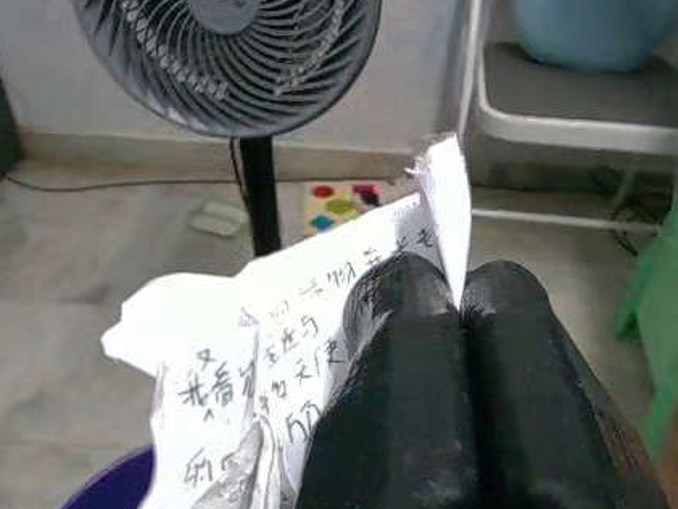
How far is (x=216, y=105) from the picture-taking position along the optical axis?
2.018 ft

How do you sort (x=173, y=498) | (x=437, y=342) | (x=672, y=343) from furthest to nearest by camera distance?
(x=672, y=343) → (x=173, y=498) → (x=437, y=342)

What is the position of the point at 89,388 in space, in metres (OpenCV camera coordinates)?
(-0.392, 0.213, 1.074)

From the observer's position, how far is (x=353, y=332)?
100 millimetres

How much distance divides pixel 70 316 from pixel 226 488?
46.60 inches

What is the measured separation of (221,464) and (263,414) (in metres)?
0.010

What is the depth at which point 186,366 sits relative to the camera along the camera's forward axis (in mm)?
116

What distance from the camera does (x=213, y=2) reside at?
555 millimetres

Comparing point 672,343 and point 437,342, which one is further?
point 672,343

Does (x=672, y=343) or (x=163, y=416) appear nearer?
(x=163, y=416)

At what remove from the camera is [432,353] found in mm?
67

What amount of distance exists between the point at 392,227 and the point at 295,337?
0.026 meters

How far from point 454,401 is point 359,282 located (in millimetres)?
48

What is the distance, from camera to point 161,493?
10.5 cm

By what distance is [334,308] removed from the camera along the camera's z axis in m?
0.119

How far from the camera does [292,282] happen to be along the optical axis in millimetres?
123

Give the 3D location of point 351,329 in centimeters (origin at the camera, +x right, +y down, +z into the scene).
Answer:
(0.2, 1.2, 10.3)

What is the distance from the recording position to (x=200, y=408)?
11.3 cm

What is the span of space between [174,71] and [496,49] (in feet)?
2.429

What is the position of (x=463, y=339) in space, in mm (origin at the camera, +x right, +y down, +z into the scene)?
(15, 10, 77)

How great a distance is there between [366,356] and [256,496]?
0.048 metres

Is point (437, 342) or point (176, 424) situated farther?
point (176, 424)

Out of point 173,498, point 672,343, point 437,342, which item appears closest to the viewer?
point 437,342
